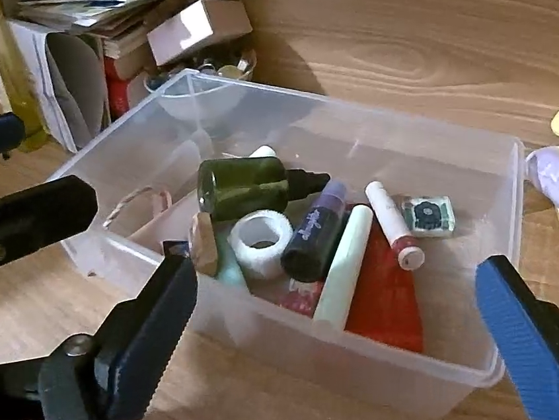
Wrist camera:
camera-frame move from the dark green bottle at pixel (232,186) to the yellow bottle at pixel (4,49): 26.2cm left, 12.4cm up and 4.6cm forward
In this photo, the way the white tape roll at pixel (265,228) must go, left or right, to reach the yellow bottle at pixel (4,49) is left.
The way the white tape roll must go, vertically in the frame, to land at the yellow bottle at pixel (4,49) is up.
